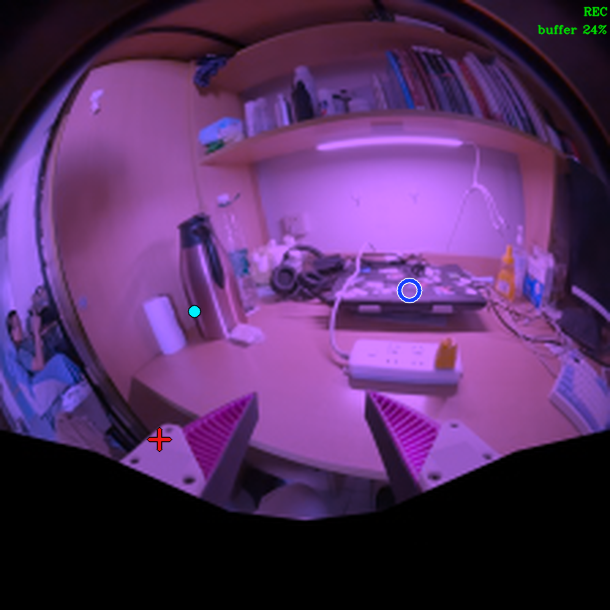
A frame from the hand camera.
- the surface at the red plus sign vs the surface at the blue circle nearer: surface at the red plus sign
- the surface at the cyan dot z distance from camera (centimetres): 50.1
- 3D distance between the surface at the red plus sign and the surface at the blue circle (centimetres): 50.7
